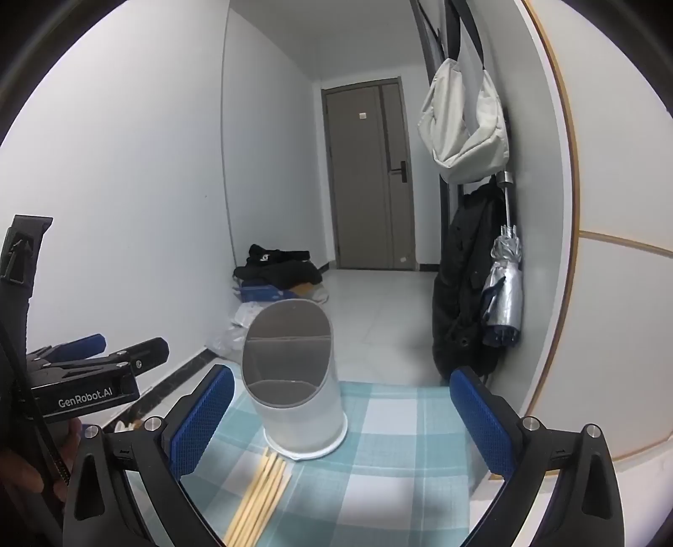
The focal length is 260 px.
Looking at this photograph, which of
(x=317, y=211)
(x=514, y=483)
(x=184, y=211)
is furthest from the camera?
(x=317, y=211)

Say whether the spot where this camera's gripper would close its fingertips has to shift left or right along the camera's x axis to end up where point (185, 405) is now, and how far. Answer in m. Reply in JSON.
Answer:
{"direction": "left", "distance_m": 0.058}

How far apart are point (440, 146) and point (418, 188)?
6.768 ft

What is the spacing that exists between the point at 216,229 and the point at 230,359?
0.71 metres

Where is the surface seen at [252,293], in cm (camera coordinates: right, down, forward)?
(-53.2, 0.8, 144.6)

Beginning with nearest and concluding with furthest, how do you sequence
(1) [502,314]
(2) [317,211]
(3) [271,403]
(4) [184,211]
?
(3) [271,403] → (1) [502,314] → (4) [184,211] → (2) [317,211]

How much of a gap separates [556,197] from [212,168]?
149.6 centimetres

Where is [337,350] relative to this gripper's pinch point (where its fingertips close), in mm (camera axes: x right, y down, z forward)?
(-33, 266, 1190)

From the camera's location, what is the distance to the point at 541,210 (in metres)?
0.31

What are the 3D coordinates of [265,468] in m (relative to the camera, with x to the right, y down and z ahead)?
(-0.099, 0.224, 0.263)

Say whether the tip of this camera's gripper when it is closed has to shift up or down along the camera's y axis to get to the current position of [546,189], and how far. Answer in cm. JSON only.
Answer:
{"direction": "up", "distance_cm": 19.0}

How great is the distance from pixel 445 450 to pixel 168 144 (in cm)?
145.2

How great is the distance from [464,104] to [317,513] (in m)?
0.74

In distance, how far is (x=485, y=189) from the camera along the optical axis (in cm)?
45.6

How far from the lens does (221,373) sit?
0.321 ft

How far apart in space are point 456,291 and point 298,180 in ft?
6.58

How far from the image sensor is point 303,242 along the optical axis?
7.594ft

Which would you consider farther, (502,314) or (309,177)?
(309,177)

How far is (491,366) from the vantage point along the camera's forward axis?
19.98 inches

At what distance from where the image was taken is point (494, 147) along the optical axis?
361 mm

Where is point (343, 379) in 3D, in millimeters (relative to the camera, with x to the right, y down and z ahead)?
(-1, 377, 1080)

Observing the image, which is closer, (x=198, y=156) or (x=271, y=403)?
(x=271, y=403)

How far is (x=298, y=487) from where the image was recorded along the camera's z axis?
9.32 inches

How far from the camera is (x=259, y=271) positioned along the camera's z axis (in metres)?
1.37

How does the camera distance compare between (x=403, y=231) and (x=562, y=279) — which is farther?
(x=403, y=231)

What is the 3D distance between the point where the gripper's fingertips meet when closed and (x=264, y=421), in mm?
205

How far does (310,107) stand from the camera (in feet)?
7.12
